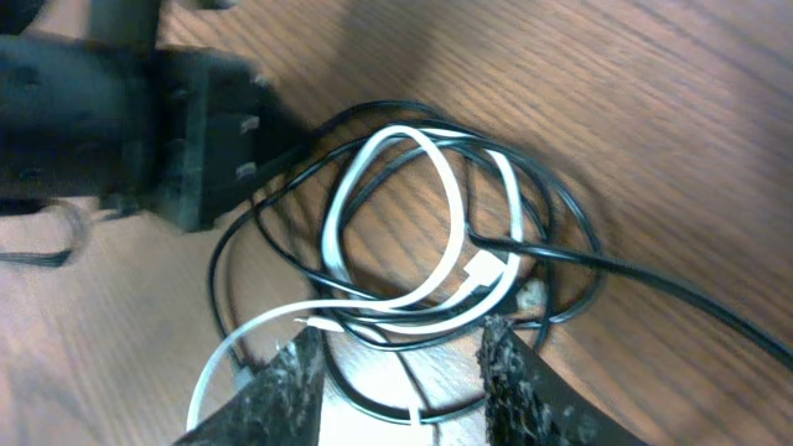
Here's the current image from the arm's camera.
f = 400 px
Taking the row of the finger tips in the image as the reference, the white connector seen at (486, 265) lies above it.
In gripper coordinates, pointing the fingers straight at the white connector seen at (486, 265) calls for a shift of 46 mm to the right and 32 mm down.
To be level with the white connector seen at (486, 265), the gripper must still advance 101 mm.
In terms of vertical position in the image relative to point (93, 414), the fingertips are further up.
